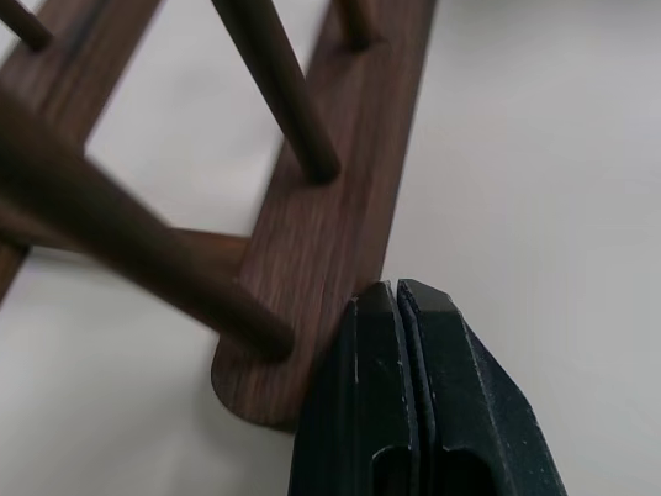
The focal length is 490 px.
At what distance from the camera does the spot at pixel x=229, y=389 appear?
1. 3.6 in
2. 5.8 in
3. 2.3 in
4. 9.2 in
1. 3.6 in
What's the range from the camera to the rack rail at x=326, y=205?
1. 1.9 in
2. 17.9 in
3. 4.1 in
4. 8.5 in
3. 4.1 in
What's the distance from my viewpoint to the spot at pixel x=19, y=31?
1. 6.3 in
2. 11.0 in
1. 6.3 in
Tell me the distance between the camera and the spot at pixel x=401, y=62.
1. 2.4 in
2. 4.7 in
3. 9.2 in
2. 4.7 in
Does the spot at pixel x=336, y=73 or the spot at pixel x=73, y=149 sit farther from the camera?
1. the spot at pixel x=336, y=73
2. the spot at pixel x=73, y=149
1. the spot at pixel x=336, y=73
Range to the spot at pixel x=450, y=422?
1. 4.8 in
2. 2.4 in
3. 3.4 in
2. 2.4 in
